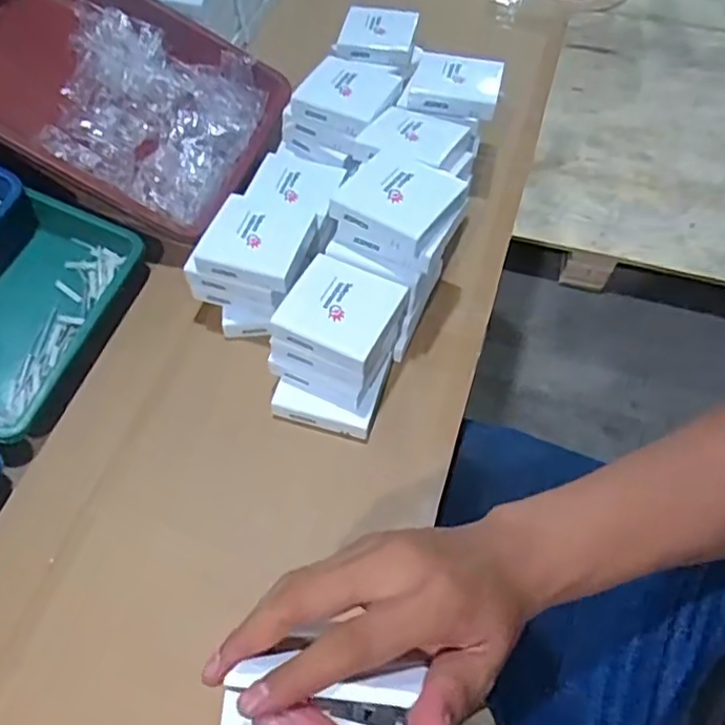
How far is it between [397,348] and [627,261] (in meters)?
1.133

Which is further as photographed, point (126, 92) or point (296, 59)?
point (296, 59)

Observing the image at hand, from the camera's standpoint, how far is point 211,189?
2.268 feet

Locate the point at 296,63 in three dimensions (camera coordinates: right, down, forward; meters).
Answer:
(-0.119, -0.534, 1.166)

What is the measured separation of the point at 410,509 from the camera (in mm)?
532

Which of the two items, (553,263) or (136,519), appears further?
(553,263)

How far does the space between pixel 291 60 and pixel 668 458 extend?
1019 millimetres

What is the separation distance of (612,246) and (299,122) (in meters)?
1.103

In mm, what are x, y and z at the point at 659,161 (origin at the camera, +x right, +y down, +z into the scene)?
(748, -509, 1721)

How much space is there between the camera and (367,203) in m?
0.527

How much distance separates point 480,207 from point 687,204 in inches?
47.41

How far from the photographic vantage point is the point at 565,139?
1.679 metres

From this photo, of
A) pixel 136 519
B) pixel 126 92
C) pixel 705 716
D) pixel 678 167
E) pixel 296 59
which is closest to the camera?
pixel 705 716

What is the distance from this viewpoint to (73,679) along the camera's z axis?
0.432 metres

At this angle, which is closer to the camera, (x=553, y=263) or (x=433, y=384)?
(x=433, y=384)

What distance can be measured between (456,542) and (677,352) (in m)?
1.370

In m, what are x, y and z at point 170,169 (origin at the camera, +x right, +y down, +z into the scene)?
(-0.203, -0.204, 0.678)

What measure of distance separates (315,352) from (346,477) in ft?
0.365

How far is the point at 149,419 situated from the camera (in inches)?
22.41

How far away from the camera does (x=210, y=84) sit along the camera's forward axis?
2.336 feet

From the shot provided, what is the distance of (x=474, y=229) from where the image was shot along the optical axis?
2.226 ft

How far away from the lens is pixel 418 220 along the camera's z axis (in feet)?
1.704

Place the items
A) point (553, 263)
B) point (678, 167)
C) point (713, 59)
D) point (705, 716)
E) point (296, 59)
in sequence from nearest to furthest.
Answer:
point (705, 716), point (296, 59), point (553, 263), point (678, 167), point (713, 59)
